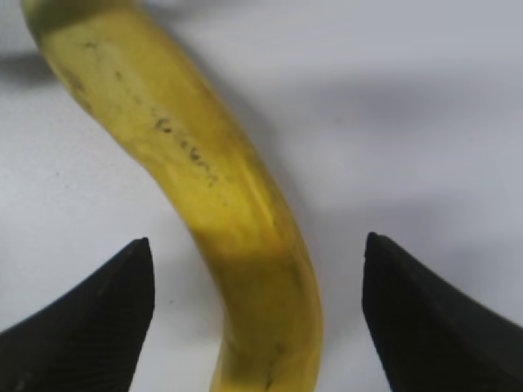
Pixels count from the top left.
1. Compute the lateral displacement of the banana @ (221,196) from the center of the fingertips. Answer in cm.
Left by 1.1 cm
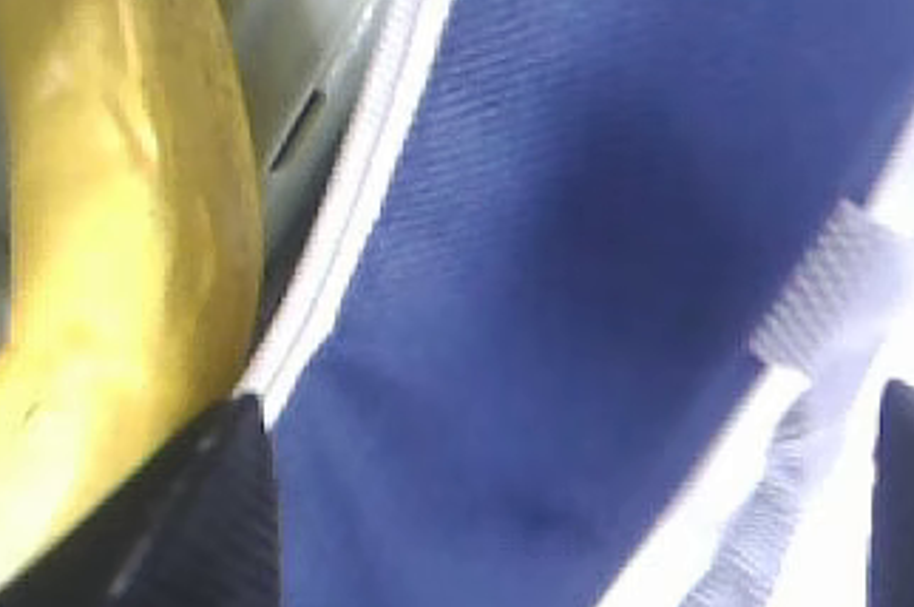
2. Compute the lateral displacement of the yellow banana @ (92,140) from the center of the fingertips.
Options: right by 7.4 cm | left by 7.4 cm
left by 7.4 cm
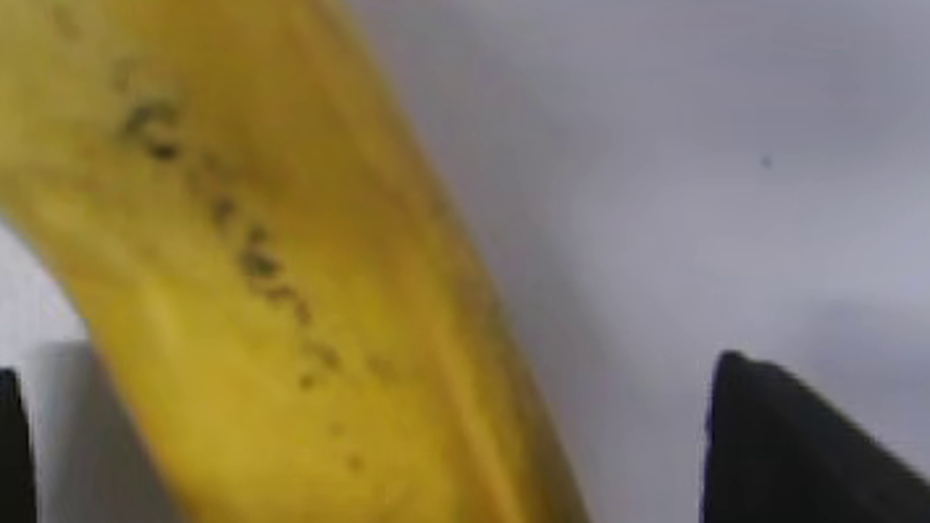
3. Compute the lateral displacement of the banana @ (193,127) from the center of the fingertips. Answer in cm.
Left by 1.4 cm
